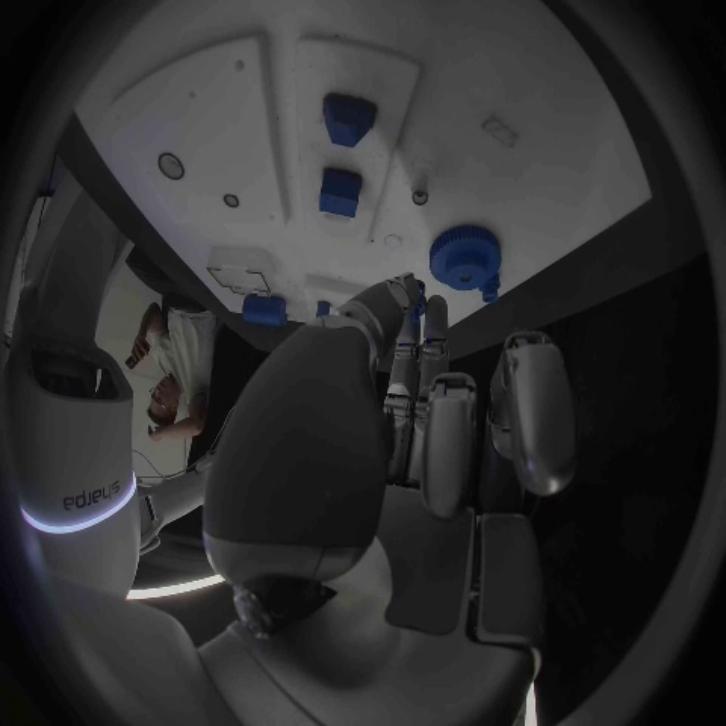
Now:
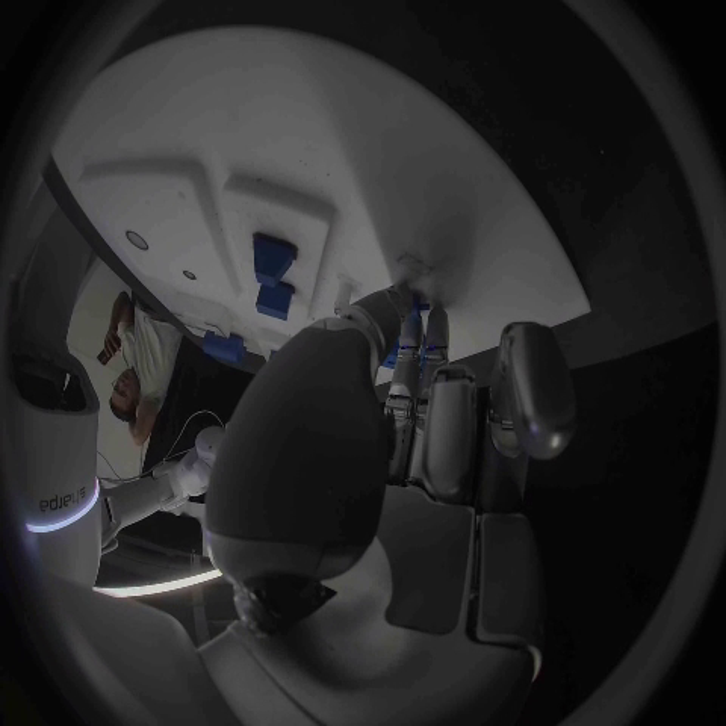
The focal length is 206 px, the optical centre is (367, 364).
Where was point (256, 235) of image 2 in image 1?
[328, 97]
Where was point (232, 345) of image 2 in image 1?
[274, 308]
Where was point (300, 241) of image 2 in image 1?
[381, 97]
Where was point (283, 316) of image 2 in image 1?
[354, 207]
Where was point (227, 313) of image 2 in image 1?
[271, 260]
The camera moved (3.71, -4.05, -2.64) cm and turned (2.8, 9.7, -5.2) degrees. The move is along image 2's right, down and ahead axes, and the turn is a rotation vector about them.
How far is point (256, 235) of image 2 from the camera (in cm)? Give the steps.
In image 1: (328, 97)
Lens distortion: too large to triangulate
Depth ≈ 8.9 cm
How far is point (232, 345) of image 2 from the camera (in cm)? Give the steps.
In image 1: (274, 308)
Lens distortion: too large to triangulate
Depth ≈ 26.5 cm
